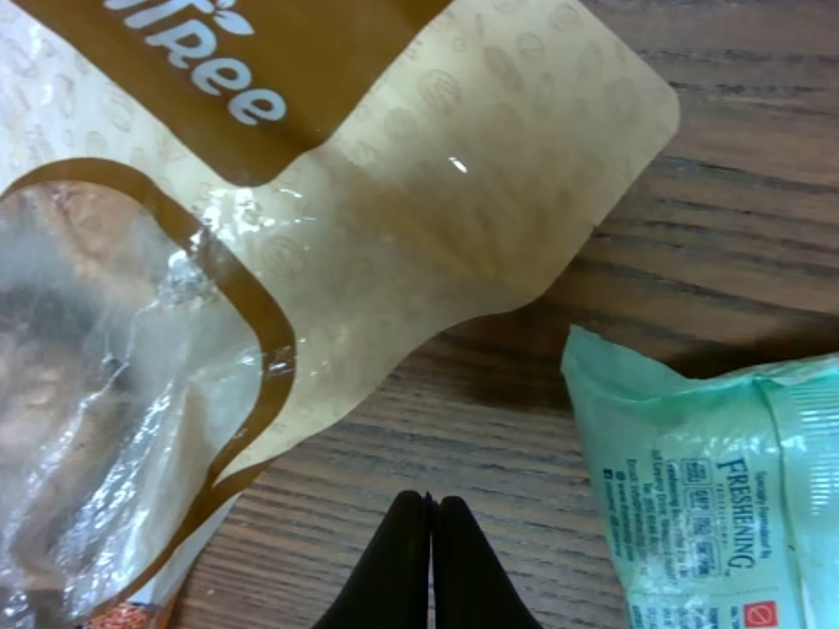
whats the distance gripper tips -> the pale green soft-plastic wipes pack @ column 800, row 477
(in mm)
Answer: 58 mm
